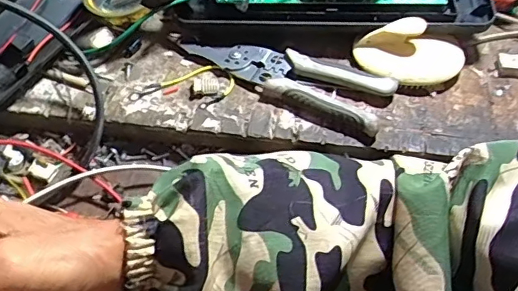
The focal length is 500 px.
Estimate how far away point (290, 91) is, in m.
0.43
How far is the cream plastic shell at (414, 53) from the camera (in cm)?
43.5
